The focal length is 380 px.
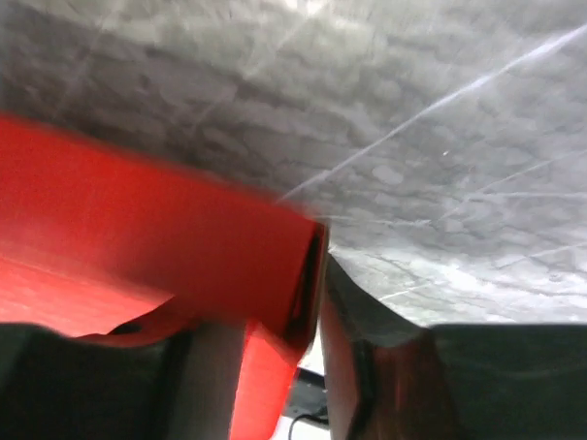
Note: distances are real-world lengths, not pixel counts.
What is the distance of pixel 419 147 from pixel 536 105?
3.1cm

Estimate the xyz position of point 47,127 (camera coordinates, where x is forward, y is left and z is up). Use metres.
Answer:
(0.142, 0.093, 0.035)

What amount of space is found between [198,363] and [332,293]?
0.127 feet

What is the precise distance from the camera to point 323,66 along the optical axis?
9.9 centimetres

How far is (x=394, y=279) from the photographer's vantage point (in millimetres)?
169

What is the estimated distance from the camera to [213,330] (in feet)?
0.296

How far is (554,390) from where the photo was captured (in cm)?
3.0

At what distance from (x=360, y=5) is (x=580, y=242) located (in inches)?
4.24

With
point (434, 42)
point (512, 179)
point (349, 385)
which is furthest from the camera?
point (512, 179)

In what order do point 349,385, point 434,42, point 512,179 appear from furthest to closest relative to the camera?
point 512,179 → point 434,42 → point 349,385

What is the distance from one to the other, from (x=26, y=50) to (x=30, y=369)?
12.1 centimetres

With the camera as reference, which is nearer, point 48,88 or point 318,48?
point 318,48

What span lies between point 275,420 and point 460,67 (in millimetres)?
142

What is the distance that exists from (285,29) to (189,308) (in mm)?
71

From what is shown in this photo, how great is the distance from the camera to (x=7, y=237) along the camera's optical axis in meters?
0.073

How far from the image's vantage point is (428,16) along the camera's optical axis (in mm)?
84

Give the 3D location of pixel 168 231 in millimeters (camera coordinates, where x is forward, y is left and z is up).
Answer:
(74, 24, -2)

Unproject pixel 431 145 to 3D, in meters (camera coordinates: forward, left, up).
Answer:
(0.110, -0.040, 0.022)

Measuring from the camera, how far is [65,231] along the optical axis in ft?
0.240

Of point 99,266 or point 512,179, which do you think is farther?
point 512,179

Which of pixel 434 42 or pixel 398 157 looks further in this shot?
pixel 398 157

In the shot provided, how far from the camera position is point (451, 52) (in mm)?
89

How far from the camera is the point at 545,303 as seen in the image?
0.158 meters
